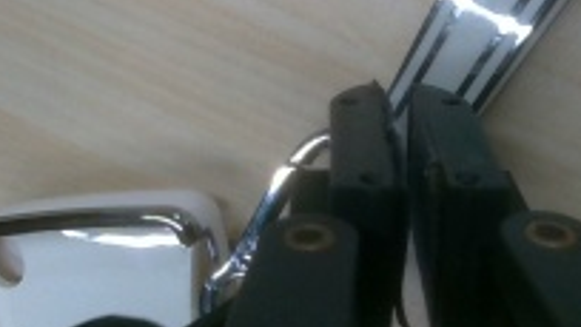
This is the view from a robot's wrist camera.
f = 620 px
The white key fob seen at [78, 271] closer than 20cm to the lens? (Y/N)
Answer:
Y
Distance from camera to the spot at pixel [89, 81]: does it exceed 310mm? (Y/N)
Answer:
N
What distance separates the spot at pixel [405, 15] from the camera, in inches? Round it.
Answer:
Somewhere near 4in.
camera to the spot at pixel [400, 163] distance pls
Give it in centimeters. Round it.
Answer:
Maybe 8cm.
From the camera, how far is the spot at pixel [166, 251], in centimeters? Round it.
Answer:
It's about 11cm away.
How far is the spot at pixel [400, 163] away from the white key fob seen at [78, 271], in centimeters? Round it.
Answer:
My estimate is 7cm.
